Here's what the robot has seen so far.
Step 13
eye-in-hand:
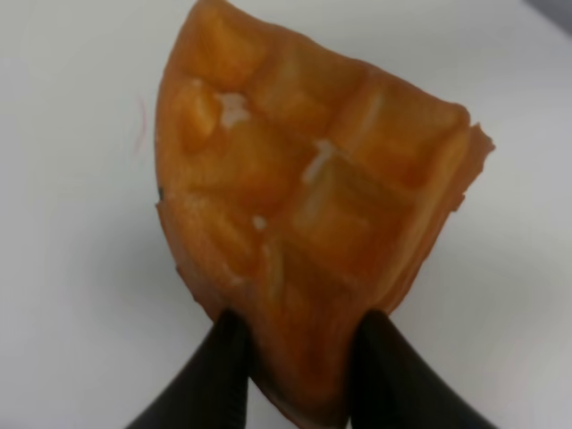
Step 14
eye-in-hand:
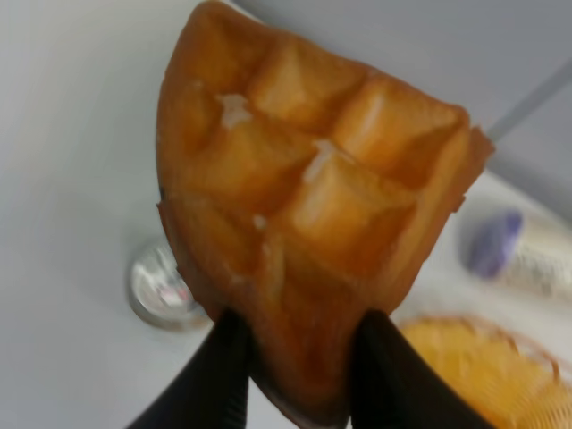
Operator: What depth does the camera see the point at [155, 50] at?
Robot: From where the picture was taken, the point at [155, 50] is about 50.2 centimeters away.
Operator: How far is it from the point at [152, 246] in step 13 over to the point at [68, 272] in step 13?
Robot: In the real scene, the point at [152, 246] in step 13 and the point at [68, 272] in step 13 are separated by 3.7 centimeters, point to point.
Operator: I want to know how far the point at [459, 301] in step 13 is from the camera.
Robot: Measured from the camera, the point at [459, 301] in step 13 is 19.6 centimeters away.
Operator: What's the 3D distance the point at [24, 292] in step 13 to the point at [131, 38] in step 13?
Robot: Straight-line distance, the point at [24, 292] in step 13 to the point at [131, 38] in step 13: 13.3 centimeters.
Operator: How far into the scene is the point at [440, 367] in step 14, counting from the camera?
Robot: The camera is separated from the point at [440, 367] in step 14 by 40.3 centimeters.
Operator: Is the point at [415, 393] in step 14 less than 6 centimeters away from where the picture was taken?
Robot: No
